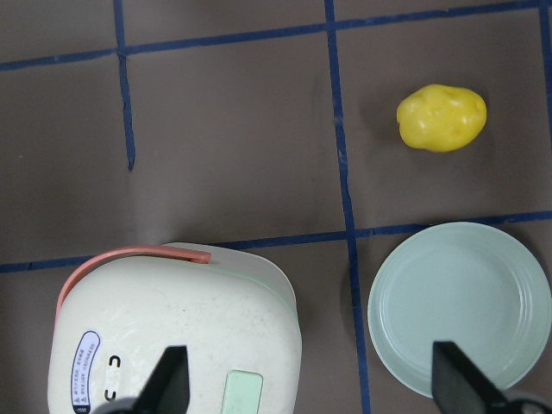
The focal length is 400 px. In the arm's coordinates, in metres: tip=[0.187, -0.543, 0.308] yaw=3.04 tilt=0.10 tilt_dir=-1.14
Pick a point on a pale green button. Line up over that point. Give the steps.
Pale green button: pixel (244, 385)
Spot straight below the gripper: (302, 254)
Gap right in the picture ~ -0.044 m
Gap up in the picture ~ -0.070 m
Picture right, in the arm's axes = (cos(yaw), sin(yaw)) = (cos(3.04), sin(3.04)) = (-0.995, 0.101)
Picture up, in the arm's axes = (-sin(yaw), cos(yaw)) = (-0.101, -0.995)
Move = gap right * picture right + gap up * picture up = -0.044 * (-0.995, 0.101) + (-0.070) * (-0.101, -0.995) = (0.051, 0.065) m
Target = tip + move = (0.187, -0.543) + (0.051, 0.065) = (0.238, -0.478) m
Distance to move = sqrt(0.051**2 + 0.065**2) = 0.083 m
Lined up to begin with (within 0.02 m)? 0.083 >= 0.02, so no
